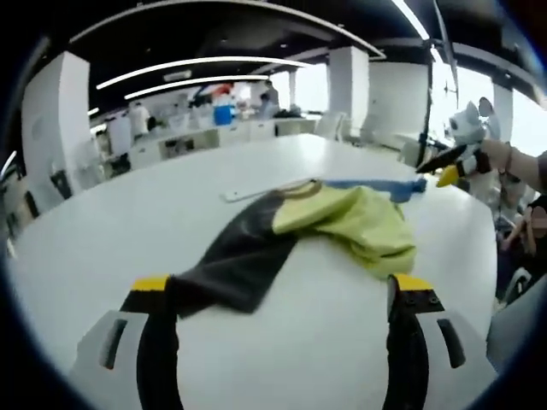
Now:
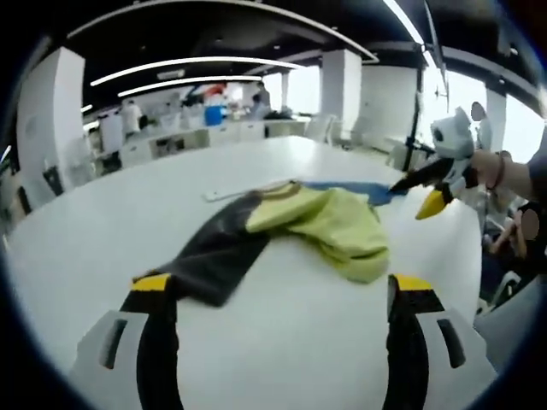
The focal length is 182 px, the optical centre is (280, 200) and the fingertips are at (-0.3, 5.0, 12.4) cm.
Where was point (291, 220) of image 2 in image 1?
[318, 220]
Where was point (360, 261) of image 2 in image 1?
[390, 260]
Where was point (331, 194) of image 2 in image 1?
[359, 193]
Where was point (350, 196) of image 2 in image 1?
[375, 194]
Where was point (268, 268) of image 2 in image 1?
[298, 270]
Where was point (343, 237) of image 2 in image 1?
[372, 235]
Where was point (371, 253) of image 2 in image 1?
[400, 251]
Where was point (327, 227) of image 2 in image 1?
[358, 226]
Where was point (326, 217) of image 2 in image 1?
[356, 216]
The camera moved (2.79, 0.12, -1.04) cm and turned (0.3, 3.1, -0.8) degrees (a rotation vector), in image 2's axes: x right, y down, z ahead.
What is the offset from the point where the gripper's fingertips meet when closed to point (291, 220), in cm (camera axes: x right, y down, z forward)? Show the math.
Same point in image 1: (318, 220)
Lens distortion: small
Corrected for the turn = (318, 220) rotated by (-0.3, -3.1, 0.8) degrees = (308, 221)
Disparity in x = 308 - 291 = 17 px
Pixels from centre = 308 - 280 = 28 px
Depth = (focal length * move right - pixels from centre * move ahead) / disparity = (182 * 2.79 - 28 * (-1.04)) / 17 = (507.78 - (-29.12)) / 17 = 536.9 / 17 = 31.6 cm
Right of the camera = (x - centre x) * depth / focal length = (291 - 280) * 31.6 / 182 = 1.9 cm
Down from the camera = (y - centre y) * depth / focal length = (220 - 200) * 31.6 / 182 = 3.5 cm
Offset = (right, down, depth) - fingertips = (1.9, 3.5, 31.6) - (-0.3, 5.0, 12.4) = (2.2, -1.5, 19.2) cm
Would closing now pinch that exact spot? no
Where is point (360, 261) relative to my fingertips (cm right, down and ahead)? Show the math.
Same point in image 1: (390, 260)
Lens distortion: too large to triangulate
Estimated depth ≈ 22.7 cm
Right of the camera ≈ 11.2 cm
Down from the camera ≈ 8.5 cm
Offset = (right, down, depth) - fingertips = (11.2, 8.5, 22.7) - (-0.3, 5.0, 12.4) = (11.5, 3.5, 10.3) cm
Would closing now pinch that exact spot? no
